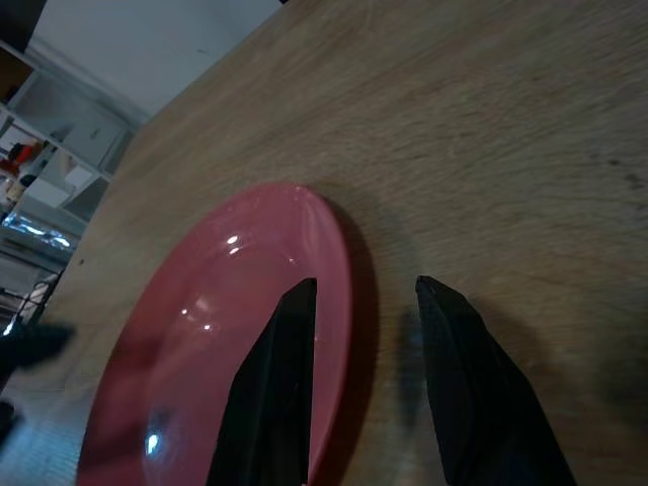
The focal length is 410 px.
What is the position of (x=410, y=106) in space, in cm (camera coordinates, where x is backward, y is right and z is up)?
(-21.4, 4.6, 6.7)

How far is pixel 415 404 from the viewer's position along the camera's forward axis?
13.3cm

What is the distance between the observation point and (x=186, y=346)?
0.835ft

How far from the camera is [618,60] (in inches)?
5.59

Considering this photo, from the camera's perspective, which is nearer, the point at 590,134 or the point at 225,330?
the point at 590,134

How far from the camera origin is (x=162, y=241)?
0.380m

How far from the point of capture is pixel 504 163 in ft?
0.507

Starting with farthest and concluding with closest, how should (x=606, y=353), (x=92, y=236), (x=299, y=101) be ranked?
(x=92, y=236), (x=299, y=101), (x=606, y=353)

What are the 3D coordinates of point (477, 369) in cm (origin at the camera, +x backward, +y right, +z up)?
(-7.3, 2.8, -2.4)

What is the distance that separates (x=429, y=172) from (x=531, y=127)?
4.3 centimetres

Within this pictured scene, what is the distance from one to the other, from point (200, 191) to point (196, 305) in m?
0.137

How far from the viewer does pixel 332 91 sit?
0.941ft

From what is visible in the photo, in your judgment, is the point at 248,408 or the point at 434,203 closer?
the point at 248,408

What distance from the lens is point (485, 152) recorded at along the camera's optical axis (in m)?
0.163

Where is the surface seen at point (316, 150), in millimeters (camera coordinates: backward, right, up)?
(-262, -4, 54)

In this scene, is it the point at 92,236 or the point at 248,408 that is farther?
the point at 92,236

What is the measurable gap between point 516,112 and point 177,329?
23.3 centimetres

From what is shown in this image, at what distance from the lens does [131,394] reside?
0.257 metres

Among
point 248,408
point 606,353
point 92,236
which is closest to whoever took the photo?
point 248,408

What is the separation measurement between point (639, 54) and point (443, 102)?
7.6 centimetres

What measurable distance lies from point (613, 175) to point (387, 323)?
0.291ft

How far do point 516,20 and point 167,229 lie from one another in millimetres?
321

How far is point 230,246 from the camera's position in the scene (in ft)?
0.871
